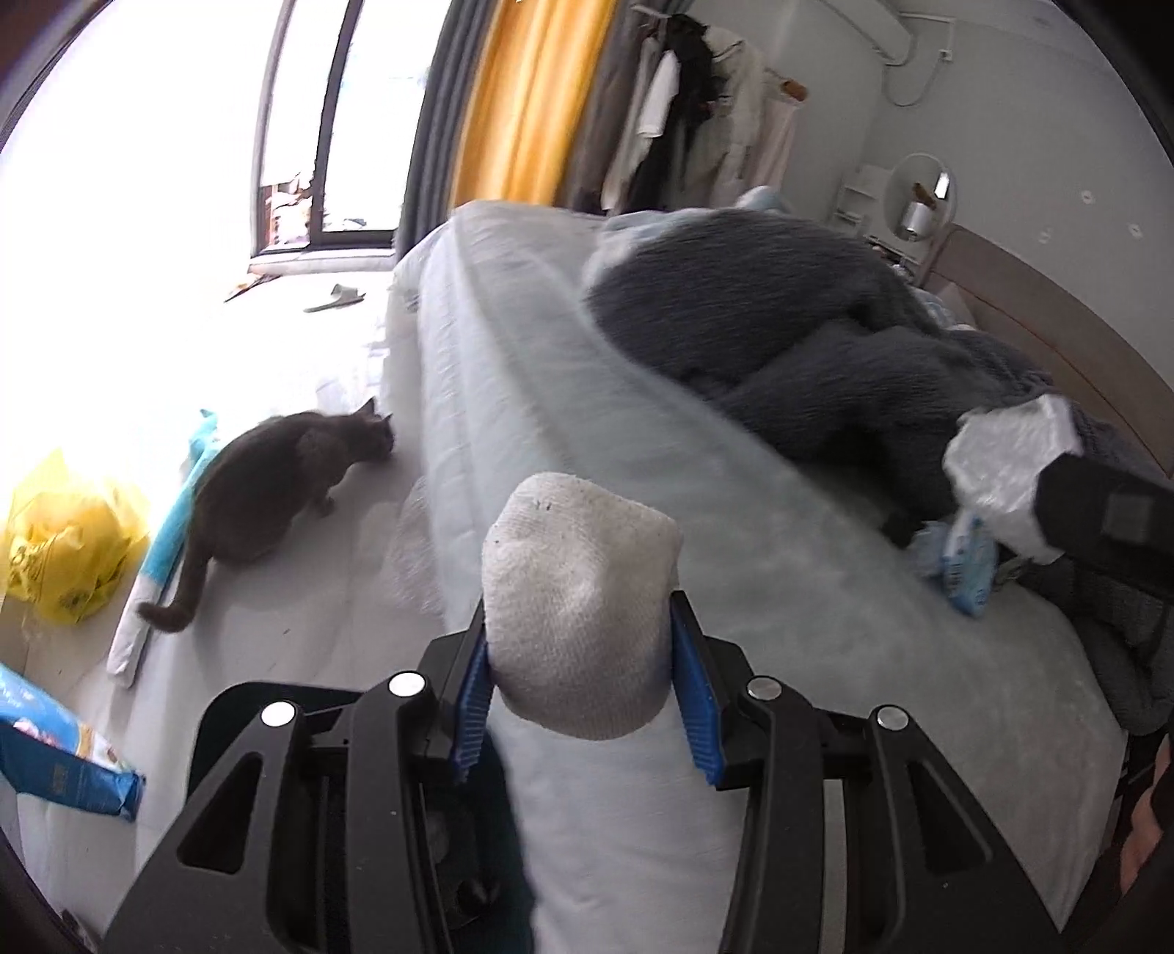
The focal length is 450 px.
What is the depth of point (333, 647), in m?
0.526
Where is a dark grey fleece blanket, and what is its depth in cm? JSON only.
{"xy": [780, 319], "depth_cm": 24.0}
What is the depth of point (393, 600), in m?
0.610
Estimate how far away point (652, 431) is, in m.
0.262
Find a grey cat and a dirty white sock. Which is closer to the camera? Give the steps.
Grey cat: pixel (283, 468), depth ≈ 56.7 cm
Dirty white sock: pixel (577, 561), depth ≈ 10.1 cm
Comparison: 10.1 < 56.7
Answer: dirty white sock
